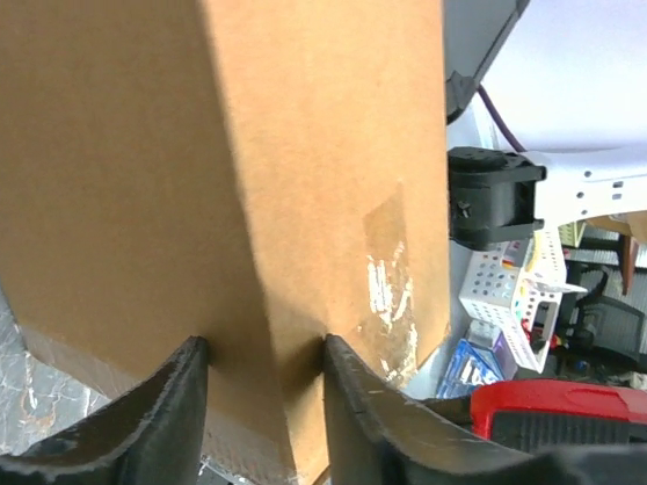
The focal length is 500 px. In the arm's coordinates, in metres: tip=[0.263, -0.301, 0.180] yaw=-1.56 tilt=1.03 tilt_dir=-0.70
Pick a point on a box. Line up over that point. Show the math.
Box: pixel (194, 144)
Spot straight below the gripper: (22, 277)
Error right in the image ≈ -0.029 m, ignoring height (the point only appears right of the landing spot because of the viewpoint)
Error up in the image ≈ 0.055 m
Image right, in the arm's axes = (cos(yaw), sin(yaw)) = (cos(-1.56), sin(-1.56)) = (0.011, -1.000)
Image up, in the arm's axes = (-sin(yaw), cos(yaw)) = (1.000, 0.011)
Move = error right · image right + error up · image up = -0.029 · (0.011, -1.000) + 0.055 · (1.000, 0.011) = (0.055, 0.030) m
Goal = tip + move = (0.263, -0.301) + (0.055, 0.030) = (0.318, -0.271) m
Length of the move = √(0.055² + 0.030²) = 0.063 m
Lined up before the move (within 0.02 m)? 0.063 ≥ 0.02, so no
